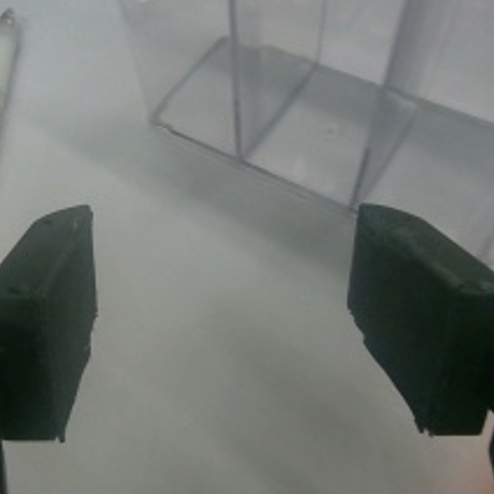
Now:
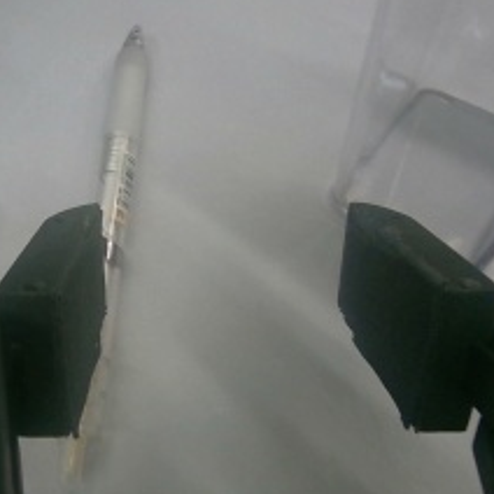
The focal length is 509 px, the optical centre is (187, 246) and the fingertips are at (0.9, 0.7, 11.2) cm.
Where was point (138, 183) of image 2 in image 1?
[3, 120]
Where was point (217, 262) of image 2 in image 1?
[67, 173]
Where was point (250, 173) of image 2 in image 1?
[90, 107]
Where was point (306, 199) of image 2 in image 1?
[135, 122]
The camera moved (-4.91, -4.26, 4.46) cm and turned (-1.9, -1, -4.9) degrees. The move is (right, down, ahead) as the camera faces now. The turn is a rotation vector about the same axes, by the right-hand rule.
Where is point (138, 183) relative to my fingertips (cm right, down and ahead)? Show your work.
In image 1: (3, 120)
Lens distortion: small
With the camera's turn undone = (3, 120) rotated by (1.9, 1, 4.9) degrees = (23, 88)
Disparity in x = 23 − 138 = -115 px
Pixels from centre = 23 − 187 = -164 px
Depth = (focal length × move right − pixels from centre × move ahead) / disparity = (509 × (-4.91) − (-164) × 4.46) / (-115) = (-2499.19 − (-731.44)) / (-115) = -1767.75 / (-115) = 15.4 cm
Right of the camera = (x − centre x) × depth / focal length = (138 − 187) × 15.4 / 509 = -1.5 cm
Down from the camera = (y − centre y) × depth / focal length = (183 − 246) × 15.4 / 509 = -1.9 cm
From the fingertips = (right, down, depth) − fingertips = (-1.5, -1.9, 15.4) − (0.9, 0.7, 11.2) = (-2.4, -2.6, 4.2) cm
If I closed now, would that point be between the fingertips? no
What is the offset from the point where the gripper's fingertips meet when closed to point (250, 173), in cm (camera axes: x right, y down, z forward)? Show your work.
In image 1: (90, 107)
Lens distortion: small
With the camera's turn undone = (90, 107) rotated by (1.9, 1, 4.9) degrees = (111, 82)
Disparity in x = 111 − 250 = -139 px
Pixels from centre = 111 − 187 = -76 px
Depth = (focal length × move right − pixels from centre × move ahead) / disparity = (509 × (-4.91) − (-76) × 4.46) / (-139) = (-2499.19 − (-338.96)) / (-139) = -2160.23 / (-139) = 15.5 cm
Right of the camera = (x − centre x) × depth / focal length = (250 − 187) × 15.5 / 509 = 1.9 cm
Down from the camera = (y − centre y) × depth / focal length = (173 − 246) × 15.5 / 509 = -2.2 cm
From the fingertips = (right, down, depth) − fingertips = (1.9, -2.2, 15.5) − (0.9, 0.7, 11.2) = (1.0, -2.9, 4.3) cm
If I closed now, would that point be between the fingertips? no
